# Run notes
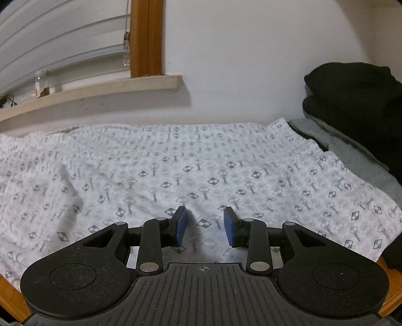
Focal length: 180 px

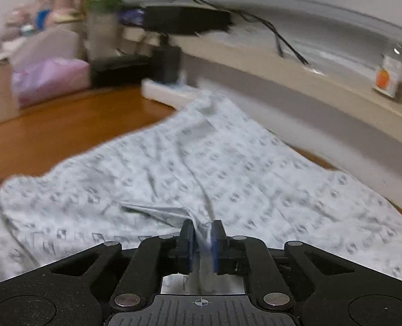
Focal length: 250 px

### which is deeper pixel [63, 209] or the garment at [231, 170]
garment at [231, 170]

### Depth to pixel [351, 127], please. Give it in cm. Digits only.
28.9

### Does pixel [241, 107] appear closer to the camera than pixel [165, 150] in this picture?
no

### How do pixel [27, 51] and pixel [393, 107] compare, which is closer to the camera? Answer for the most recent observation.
pixel [393, 107]

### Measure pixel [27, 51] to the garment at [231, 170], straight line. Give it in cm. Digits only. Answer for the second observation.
44.1

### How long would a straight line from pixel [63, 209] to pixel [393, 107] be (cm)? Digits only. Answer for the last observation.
35.8

